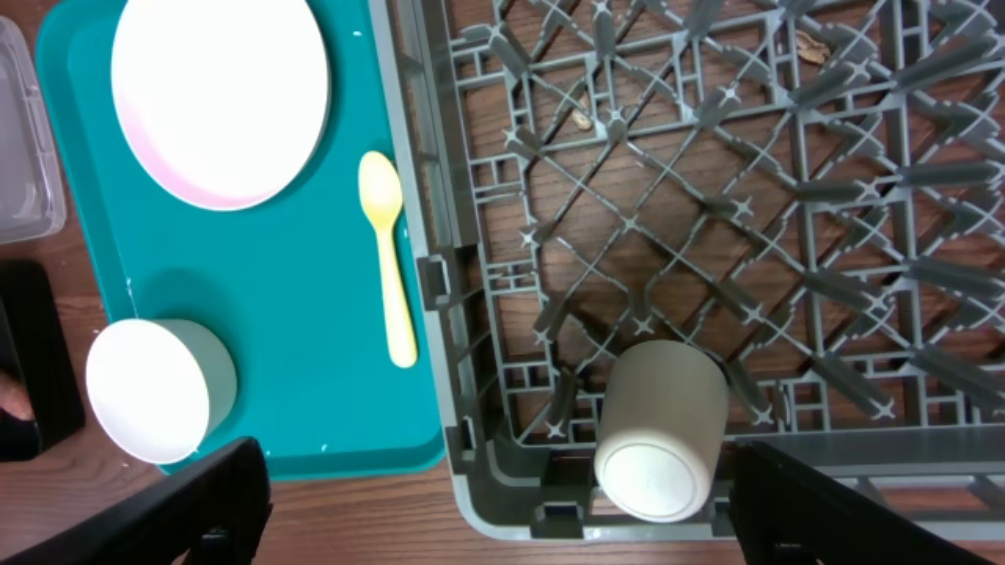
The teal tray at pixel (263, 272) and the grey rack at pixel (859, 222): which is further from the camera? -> Probably the teal tray.
